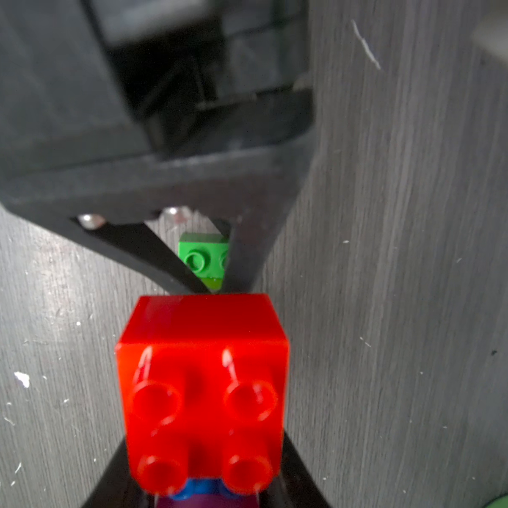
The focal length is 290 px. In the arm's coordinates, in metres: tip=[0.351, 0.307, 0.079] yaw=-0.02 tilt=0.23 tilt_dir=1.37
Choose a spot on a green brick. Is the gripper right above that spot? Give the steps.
Green brick: pixel (201, 247)
Going straight down, the gripper lands at: (213, 322)
Error right in the picture ≈ -0.006 m
Error up in the picture ≈ 0.044 m
Picture right, in the arm's axes = (cos(yaw), sin(yaw)) = (cos(-0.02), sin(-0.02)) = (1.000, -0.020)
Picture up, in the arm's axes = (-sin(yaw), cos(yaw)) = (0.020, 1.000)
Move = error right × picture right + error up × picture up = -0.006 × (1.000, -0.020) + 0.044 × (0.020, 1.000) = (-0.005, 0.044) m
New position = tip + move = (0.351, 0.307) + (-0.005, 0.044) = (0.346, 0.351) m
Length of the move = √((-0.005)² + 0.044²) = 0.044 m
Lined up (within 0.02 m)? 0.044 ≥ 0.02, so no
